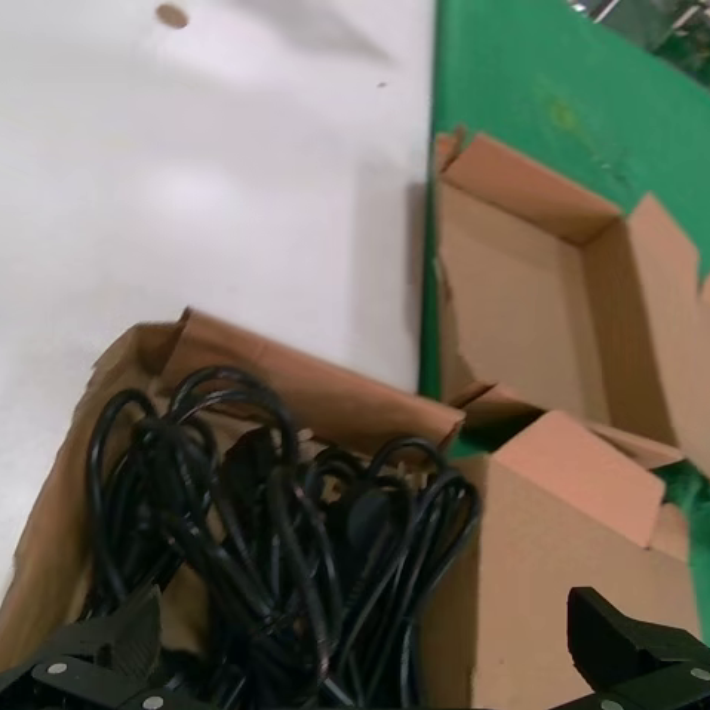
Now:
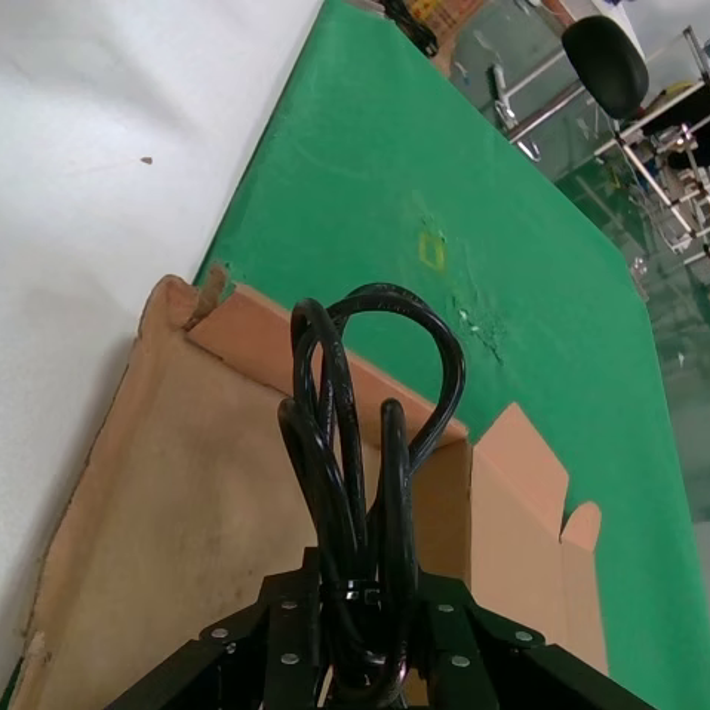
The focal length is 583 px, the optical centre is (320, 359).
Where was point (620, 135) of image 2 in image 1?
[699, 1]
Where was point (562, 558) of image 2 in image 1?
[703, 310]
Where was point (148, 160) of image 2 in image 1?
[383, 85]
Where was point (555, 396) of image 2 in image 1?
[677, 209]
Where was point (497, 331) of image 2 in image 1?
[622, 166]
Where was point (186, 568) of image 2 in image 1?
[480, 293]
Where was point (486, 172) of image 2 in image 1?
[588, 53]
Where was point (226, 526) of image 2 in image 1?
[492, 275]
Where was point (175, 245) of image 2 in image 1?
[414, 131]
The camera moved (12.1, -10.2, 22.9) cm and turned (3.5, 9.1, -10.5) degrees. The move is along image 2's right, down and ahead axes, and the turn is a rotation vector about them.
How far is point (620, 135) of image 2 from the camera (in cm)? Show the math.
Same point in image 1: (699, 1)
Lens distortion: small
With the camera's turn undone = (699, 1) rotated by (-3.5, -9.1, 10.5) degrees = (618, 134)
Shift in x = 618 - 620 = -2 px, too small to triangulate
Estimated depth: about 417.5 cm
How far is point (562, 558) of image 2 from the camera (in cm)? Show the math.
Same point in image 1: (703, 310)
Lens distortion: small
With the camera's turn undone = (703, 310) rotated by (-3.5, -9.1, 10.5) degrees = (582, 405)
Shift in y = 405 - 558 = -153 px
Pixels from centre = 405 - 359 = 46 px
Depth = (focal length * move down - pixels from centre * move ahead) / shift = (583 * (-10.2) - 46 * 22.9) / (-153) = (-5946.6 - 1053.4) / (-153) = -7000 / (-153) = 45.8 cm
